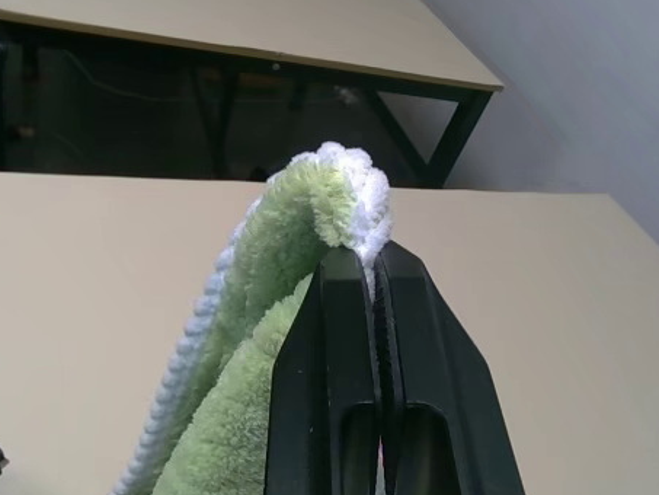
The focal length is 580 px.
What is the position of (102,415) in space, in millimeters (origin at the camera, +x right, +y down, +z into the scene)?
(-192, 142, 485)

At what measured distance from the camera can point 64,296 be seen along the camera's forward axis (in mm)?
556

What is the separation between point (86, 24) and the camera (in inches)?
34.33

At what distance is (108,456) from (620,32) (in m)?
1.410

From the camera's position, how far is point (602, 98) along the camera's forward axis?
1.387m

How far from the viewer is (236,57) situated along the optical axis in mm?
1006

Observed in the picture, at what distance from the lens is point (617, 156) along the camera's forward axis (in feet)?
4.465

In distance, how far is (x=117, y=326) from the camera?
21.71 inches

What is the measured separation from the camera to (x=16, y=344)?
0.503 m

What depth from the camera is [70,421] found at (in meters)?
0.473

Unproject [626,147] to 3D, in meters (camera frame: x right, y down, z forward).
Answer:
(0.697, -0.235, 1.341)

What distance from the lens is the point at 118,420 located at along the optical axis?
48.7cm

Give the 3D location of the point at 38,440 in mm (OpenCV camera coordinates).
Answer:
(-231, 153, 454)
